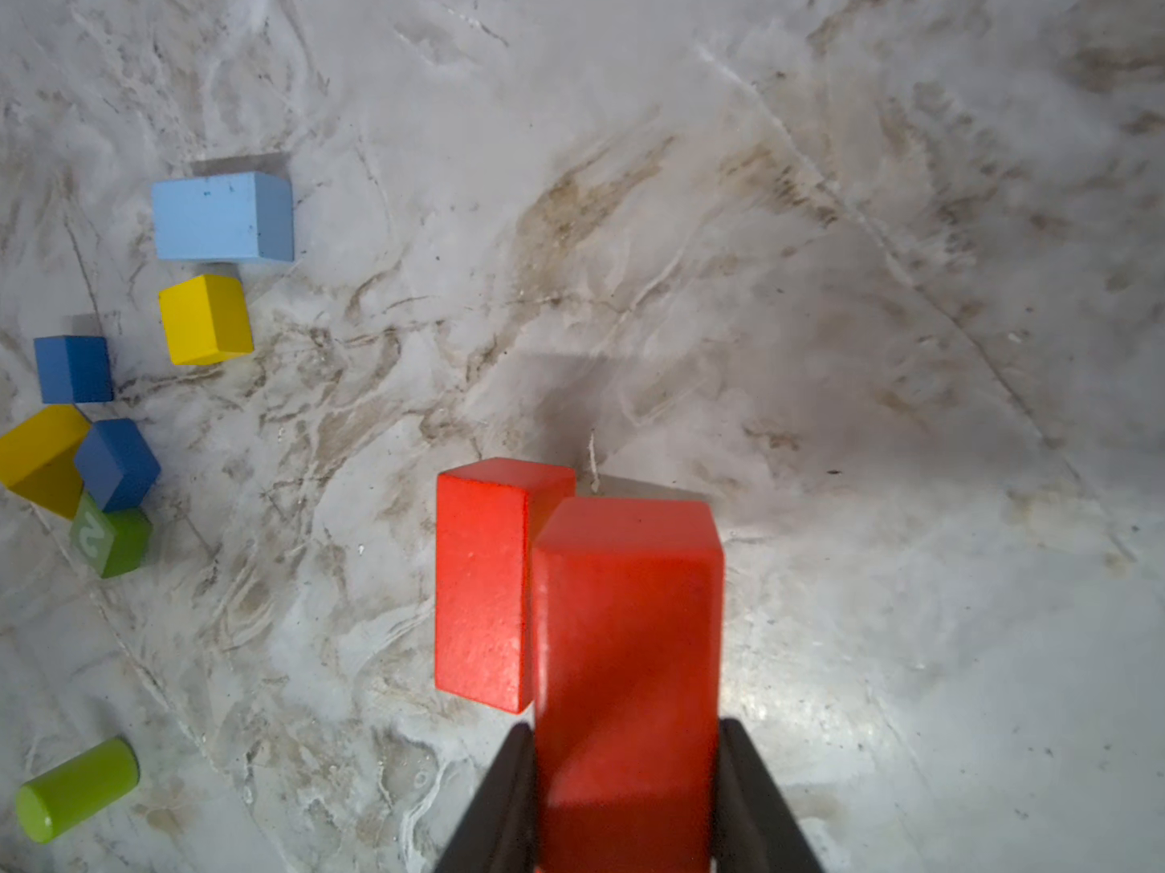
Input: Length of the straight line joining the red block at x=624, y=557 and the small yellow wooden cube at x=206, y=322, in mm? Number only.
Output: 225
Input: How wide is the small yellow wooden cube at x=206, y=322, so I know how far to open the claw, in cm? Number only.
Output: 3.5
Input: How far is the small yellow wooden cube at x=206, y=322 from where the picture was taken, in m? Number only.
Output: 0.217
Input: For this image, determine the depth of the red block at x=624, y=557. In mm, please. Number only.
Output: 81
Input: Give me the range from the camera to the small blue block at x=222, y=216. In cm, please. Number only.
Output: 20.7
